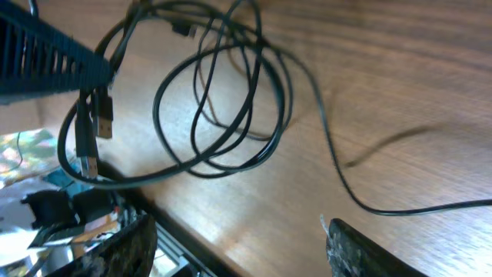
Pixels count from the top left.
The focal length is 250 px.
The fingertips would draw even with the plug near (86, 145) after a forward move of 6.6 centimeters.
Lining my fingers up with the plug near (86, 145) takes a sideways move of 9.9 centimeters to the left.
